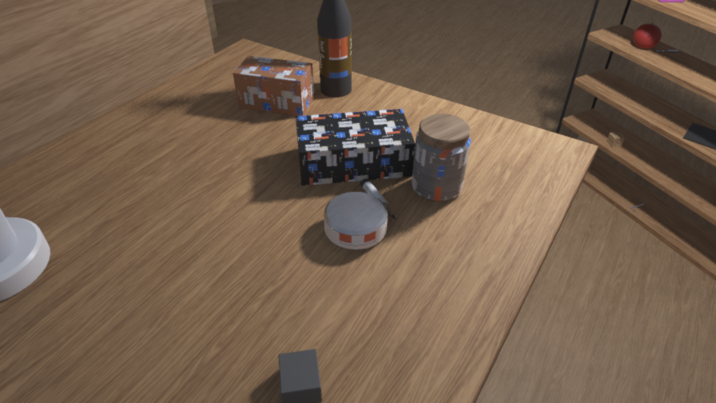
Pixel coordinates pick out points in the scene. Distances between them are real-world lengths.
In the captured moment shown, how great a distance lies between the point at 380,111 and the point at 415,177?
0.139 metres

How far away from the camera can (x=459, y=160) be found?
720mm

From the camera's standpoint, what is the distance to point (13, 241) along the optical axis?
0.645 m

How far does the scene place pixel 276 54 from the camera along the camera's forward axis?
1.120 m

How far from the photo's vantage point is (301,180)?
2.579ft

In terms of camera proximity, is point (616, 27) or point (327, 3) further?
point (616, 27)

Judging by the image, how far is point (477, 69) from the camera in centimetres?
248.0

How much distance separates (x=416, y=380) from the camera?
1.820 feet

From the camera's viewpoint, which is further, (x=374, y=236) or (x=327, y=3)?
(x=327, y=3)

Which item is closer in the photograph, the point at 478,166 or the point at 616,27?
the point at 478,166

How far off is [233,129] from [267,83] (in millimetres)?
99

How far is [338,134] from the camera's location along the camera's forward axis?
78.6cm

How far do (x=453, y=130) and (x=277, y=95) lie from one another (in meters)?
0.352

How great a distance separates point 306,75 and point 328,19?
0.100 meters

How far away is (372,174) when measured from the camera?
797 mm

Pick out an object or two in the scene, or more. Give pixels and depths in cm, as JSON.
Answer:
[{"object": "jar", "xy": [440, 157], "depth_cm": 70.9}, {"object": "box", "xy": [354, 146], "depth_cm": 76.3}, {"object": "marker", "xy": [375, 193], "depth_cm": 76.0}, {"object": "block", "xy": [300, 377], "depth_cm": 52.7}]

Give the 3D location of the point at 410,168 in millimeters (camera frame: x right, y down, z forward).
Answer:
(79, -50, 799)

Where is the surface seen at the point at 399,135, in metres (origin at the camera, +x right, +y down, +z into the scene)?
(0.063, -0.098, 0.785)
